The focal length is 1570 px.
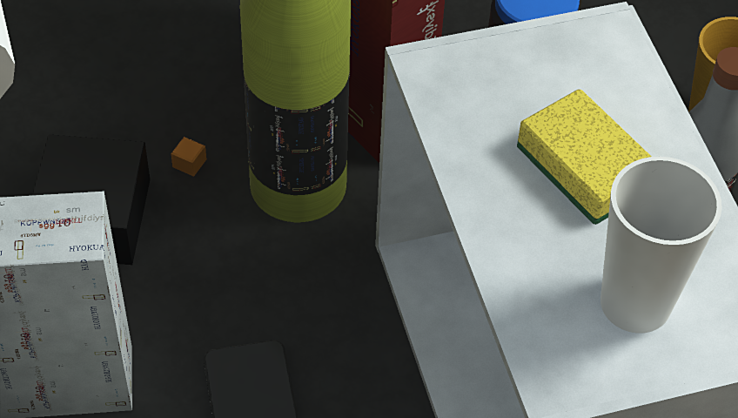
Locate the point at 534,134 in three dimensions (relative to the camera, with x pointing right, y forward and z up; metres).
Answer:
(0.116, 1.100, 0.052)

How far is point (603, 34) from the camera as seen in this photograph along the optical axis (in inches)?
47.18

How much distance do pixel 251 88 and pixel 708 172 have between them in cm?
38.6

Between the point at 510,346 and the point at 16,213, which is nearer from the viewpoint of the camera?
the point at 510,346

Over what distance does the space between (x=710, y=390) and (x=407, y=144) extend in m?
0.363

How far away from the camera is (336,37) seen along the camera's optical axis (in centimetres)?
123.2

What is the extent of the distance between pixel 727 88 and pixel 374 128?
336 millimetres

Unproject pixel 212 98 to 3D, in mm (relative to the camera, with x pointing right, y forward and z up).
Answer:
(-148, 1487, 104)

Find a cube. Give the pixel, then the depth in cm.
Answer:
[189,156], 141.6 cm

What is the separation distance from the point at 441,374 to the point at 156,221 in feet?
0.972

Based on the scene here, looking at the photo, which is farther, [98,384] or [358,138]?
[358,138]

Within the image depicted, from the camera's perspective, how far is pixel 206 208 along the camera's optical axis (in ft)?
4.623

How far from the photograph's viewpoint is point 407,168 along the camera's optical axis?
129.9cm

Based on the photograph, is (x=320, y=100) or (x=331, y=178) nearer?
(x=320, y=100)

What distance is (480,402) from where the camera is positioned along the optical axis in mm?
1287

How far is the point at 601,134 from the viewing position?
1.101 metres

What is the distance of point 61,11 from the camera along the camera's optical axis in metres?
1.550

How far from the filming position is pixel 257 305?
1.348 meters
